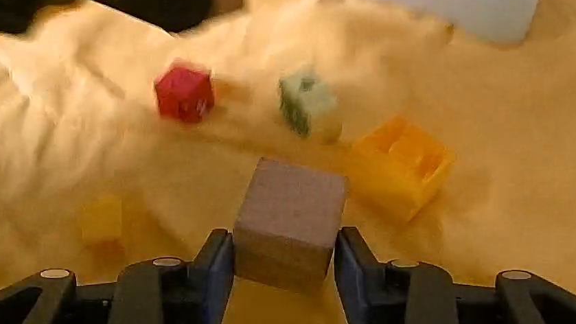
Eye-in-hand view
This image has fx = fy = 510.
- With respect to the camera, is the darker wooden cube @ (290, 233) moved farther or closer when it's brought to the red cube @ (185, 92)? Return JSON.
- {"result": "farther"}
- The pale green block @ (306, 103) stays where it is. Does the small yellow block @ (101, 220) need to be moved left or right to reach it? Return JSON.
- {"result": "right"}
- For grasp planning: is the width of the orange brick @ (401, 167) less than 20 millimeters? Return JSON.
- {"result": false}
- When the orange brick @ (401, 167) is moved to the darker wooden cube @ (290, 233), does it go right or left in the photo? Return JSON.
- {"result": "left"}
